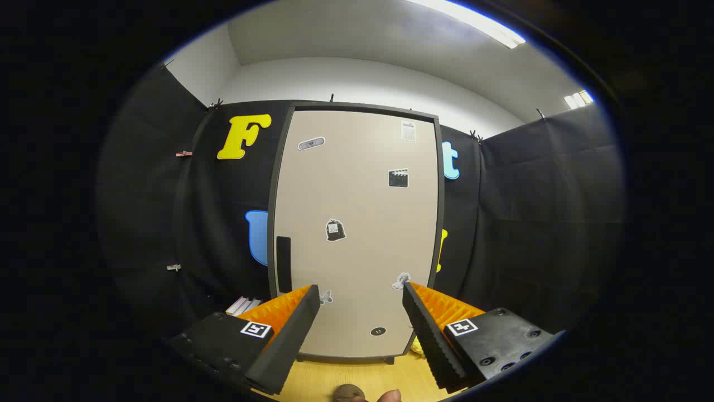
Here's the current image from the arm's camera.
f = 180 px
The direct distance between the spot at column 504, row 295 and the dark handle at pixel column 283, row 264 works out to 122 centimetres.
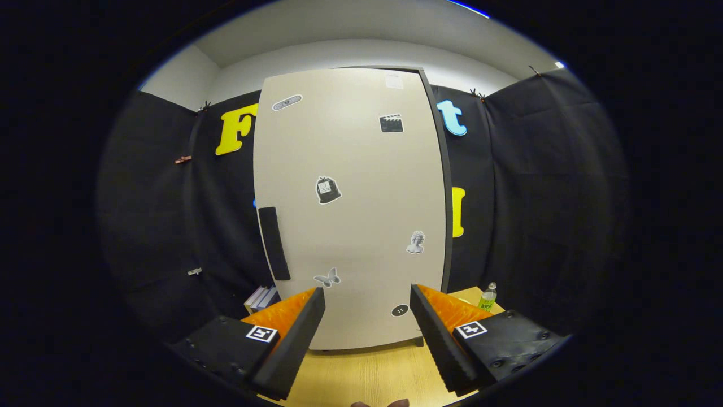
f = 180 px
The direct distance between the bottle at pixel column 488, row 297 and the spot at column 458, row 168 works out to 44 centimetres.
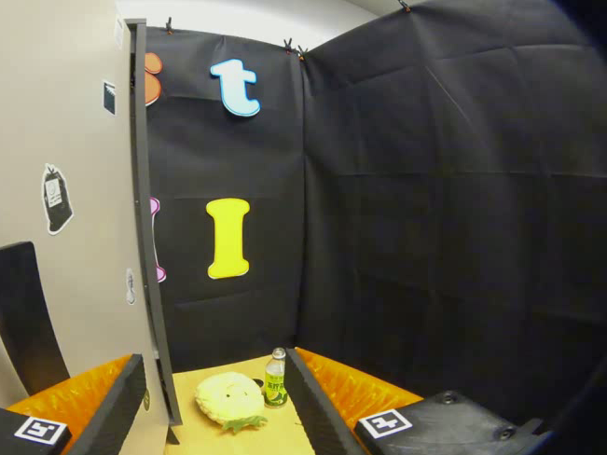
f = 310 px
The direct distance between the round yellow plush toy at pixel column 230, row 400 and the small green bottle at pixel column 274, row 379 works out to 7 centimetres.
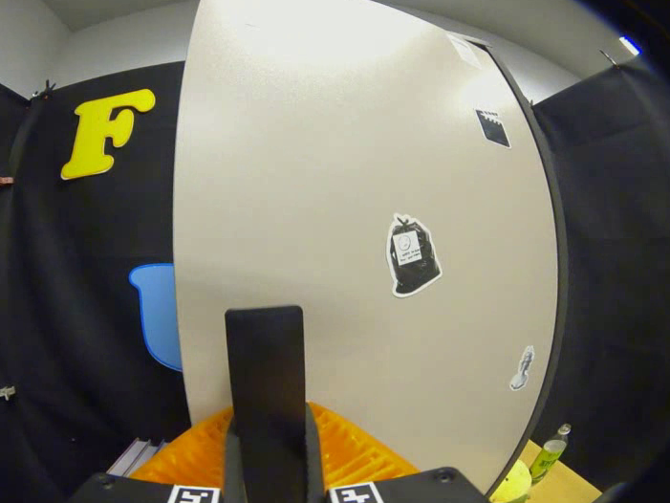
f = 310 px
The direct distance between the spot at column 29, row 401 and the spot at column 60, row 108 works out to 116 centimetres.
